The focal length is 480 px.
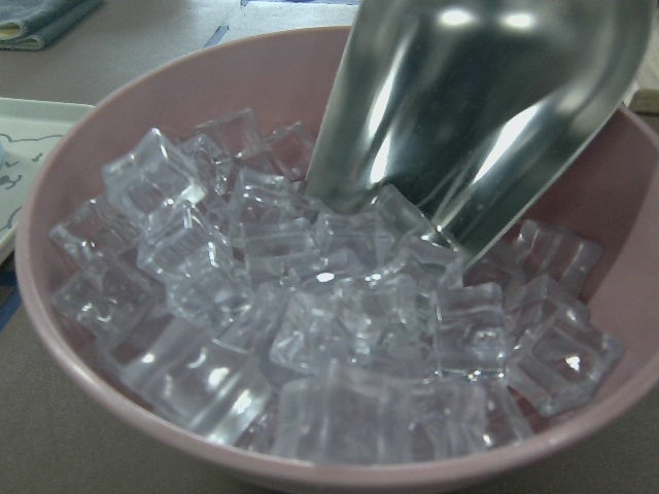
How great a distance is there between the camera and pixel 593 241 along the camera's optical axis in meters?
0.18

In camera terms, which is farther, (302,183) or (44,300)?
(302,183)

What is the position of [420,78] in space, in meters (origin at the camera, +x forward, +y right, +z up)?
(0.164, 0.031, 0.059)

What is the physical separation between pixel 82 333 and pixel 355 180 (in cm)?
10.8

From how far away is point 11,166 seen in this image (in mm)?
311

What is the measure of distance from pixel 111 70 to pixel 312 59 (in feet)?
0.85

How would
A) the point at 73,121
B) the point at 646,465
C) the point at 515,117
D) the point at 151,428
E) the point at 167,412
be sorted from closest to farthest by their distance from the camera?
the point at 151,428
the point at 167,412
the point at 515,117
the point at 646,465
the point at 73,121

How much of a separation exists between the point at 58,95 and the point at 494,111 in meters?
0.35

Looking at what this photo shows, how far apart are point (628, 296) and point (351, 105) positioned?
114mm

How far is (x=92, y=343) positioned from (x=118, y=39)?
1.357 ft

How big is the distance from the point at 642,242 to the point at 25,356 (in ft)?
0.82

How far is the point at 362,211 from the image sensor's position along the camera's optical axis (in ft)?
0.61

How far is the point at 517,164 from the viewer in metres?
0.16

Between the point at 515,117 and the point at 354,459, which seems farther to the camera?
the point at 515,117

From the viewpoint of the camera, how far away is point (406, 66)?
165 millimetres

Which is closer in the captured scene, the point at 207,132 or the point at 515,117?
the point at 515,117

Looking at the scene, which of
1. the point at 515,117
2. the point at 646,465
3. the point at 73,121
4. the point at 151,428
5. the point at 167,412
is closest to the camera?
the point at 151,428

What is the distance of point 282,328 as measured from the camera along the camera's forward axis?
131 mm

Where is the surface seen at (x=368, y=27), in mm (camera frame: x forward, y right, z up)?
(169, 13, 78)

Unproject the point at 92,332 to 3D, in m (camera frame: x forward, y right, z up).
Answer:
(0.126, -0.063, -0.022)

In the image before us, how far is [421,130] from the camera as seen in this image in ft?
0.56

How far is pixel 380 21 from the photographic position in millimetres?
165

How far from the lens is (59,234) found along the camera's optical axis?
0.14m
